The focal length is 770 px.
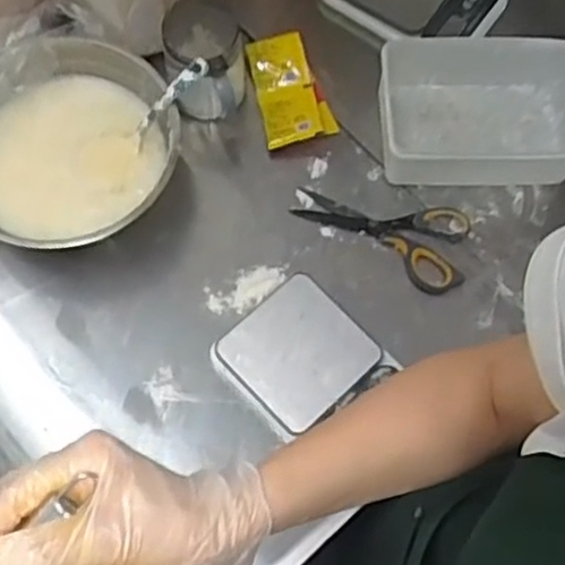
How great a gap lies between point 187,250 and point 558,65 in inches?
17.77

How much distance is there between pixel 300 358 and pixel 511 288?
24.1cm

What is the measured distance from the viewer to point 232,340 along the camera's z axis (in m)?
0.748

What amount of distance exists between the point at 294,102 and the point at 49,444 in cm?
45.4

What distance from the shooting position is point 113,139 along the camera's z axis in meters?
0.811

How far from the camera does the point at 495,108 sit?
89.0cm

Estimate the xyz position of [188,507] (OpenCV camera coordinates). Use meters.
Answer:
(-0.047, 0.113, 0.382)

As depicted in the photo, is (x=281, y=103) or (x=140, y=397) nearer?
(x=140, y=397)

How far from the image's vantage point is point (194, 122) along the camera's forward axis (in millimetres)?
869

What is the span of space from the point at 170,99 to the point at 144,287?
0.195m

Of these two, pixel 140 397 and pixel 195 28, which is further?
pixel 195 28

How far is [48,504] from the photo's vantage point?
36.5 cm

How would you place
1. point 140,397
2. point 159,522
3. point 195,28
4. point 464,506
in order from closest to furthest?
1. point 159,522
2. point 464,506
3. point 140,397
4. point 195,28

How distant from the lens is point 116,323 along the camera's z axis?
0.793m

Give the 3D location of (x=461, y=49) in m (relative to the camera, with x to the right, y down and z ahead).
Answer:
(0.190, -0.248, 0.817)

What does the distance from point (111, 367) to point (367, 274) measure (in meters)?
0.281

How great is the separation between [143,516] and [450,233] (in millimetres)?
542

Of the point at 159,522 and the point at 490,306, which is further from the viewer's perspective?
the point at 490,306

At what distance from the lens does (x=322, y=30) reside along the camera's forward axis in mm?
1019

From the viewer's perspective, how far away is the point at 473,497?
0.544 metres

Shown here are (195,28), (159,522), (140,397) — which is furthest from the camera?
(195,28)

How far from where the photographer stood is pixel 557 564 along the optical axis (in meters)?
0.328

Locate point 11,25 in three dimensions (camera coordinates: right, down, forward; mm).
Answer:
(-261, -248, 753)
